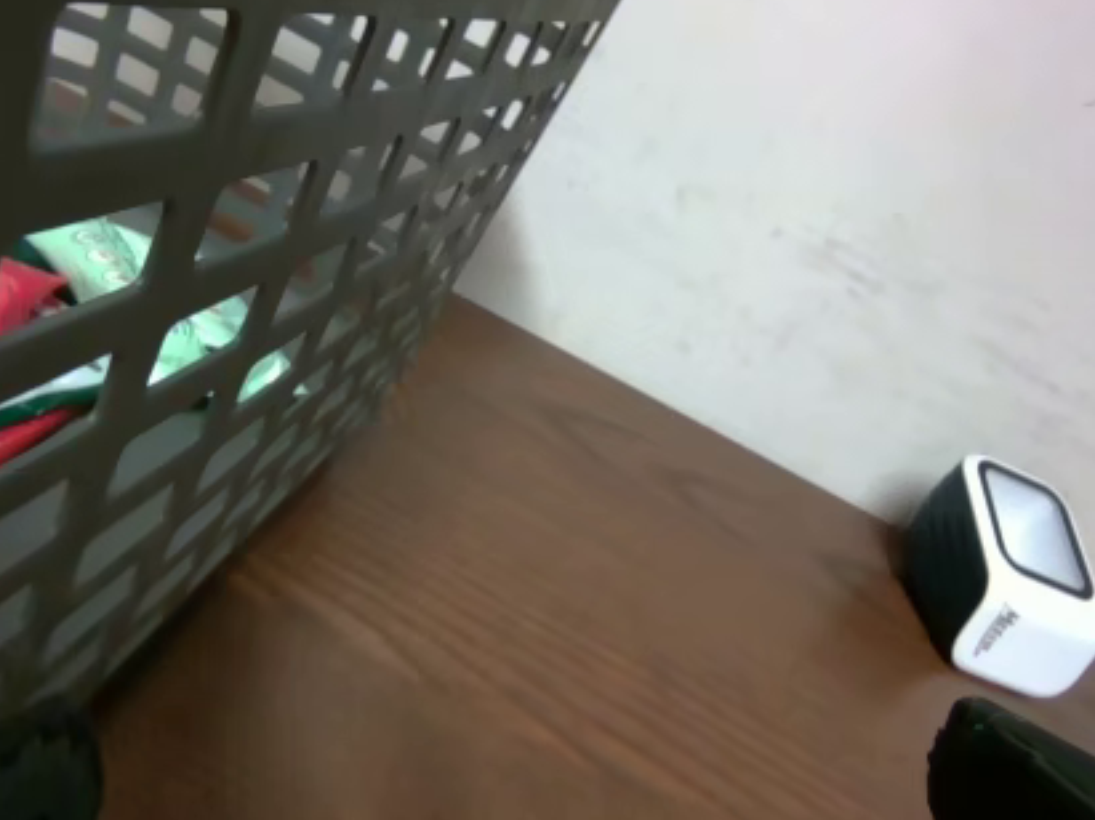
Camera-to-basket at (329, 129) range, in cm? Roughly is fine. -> 14 centimeters.
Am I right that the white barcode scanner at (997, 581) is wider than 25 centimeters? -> No.
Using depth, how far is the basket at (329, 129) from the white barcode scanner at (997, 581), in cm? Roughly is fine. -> 47 centimeters.
